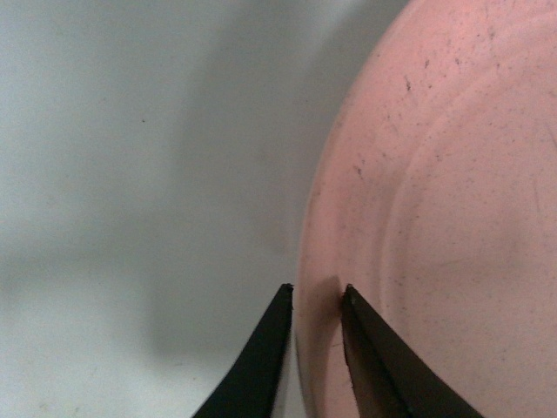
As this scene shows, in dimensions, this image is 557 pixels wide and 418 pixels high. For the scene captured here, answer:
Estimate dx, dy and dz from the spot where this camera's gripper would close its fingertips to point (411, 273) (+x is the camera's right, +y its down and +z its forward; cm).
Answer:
(3.1, -0.3, 0.3)

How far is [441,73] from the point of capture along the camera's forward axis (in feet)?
0.34

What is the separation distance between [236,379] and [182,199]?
60 millimetres

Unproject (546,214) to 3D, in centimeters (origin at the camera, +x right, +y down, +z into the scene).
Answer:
(8.4, 0.0, 10.8)

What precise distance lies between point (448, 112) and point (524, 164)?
2.9cm

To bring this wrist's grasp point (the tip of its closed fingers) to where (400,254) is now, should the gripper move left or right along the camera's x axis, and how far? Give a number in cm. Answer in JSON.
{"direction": "right", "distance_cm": 2.8}

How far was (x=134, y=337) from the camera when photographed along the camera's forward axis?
108 millimetres

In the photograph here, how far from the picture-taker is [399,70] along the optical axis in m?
0.10

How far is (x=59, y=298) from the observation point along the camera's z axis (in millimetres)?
106

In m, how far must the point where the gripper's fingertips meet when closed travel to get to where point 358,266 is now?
0.02

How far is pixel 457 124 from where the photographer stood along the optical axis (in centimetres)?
10.5

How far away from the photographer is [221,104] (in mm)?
108

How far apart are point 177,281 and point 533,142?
11.9 cm

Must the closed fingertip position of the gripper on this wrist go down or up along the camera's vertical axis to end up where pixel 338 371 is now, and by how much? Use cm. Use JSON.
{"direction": "down", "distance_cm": 2.2}

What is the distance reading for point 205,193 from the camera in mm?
109

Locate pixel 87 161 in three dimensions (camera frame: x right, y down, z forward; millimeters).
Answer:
(-58, -16, 105)

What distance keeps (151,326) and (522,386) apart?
4.73 inches

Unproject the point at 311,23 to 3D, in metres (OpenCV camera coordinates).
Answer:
(0.010, -0.061, 0.110)

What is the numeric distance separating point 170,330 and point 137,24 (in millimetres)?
95

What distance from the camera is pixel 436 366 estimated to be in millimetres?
108

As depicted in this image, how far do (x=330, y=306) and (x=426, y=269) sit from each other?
3.4cm

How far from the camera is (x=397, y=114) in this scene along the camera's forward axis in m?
0.10
